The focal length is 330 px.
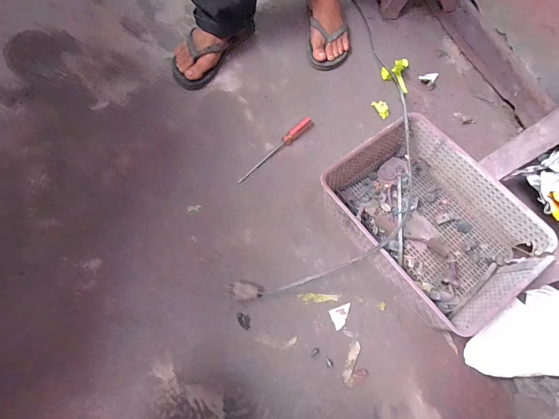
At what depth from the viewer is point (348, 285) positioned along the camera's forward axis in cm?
59.9

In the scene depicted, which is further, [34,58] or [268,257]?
[34,58]

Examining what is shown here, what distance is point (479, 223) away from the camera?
64.6cm

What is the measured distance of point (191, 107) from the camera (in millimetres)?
759

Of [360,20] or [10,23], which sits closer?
[360,20]

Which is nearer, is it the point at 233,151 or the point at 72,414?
the point at 72,414

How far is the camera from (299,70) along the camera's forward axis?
0.82 meters

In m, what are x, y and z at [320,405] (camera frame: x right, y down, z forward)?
(0.066, 0.315, 0.526)

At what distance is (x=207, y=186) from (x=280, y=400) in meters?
0.41

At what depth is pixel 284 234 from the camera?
2.104 ft

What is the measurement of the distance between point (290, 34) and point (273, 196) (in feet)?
1.61

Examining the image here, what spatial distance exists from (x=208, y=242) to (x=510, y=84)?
834mm

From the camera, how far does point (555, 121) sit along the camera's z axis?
1.680 feet

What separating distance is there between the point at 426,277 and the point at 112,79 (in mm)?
831

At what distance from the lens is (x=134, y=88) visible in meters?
0.79

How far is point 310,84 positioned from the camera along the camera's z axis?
2.653 ft

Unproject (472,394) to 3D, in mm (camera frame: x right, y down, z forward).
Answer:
(321, 308, 530)

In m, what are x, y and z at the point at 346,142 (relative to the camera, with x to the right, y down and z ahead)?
(0.154, -0.153, 0.742)

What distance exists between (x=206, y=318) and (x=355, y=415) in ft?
0.95

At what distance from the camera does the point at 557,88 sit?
74.6cm

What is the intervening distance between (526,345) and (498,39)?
2.546 feet

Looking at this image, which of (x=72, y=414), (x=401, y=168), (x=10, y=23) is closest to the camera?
(x=72, y=414)

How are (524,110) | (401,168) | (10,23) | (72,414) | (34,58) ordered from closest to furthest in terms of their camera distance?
(72,414) → (401,168) → (524,110) → (34,58) → (10,23)
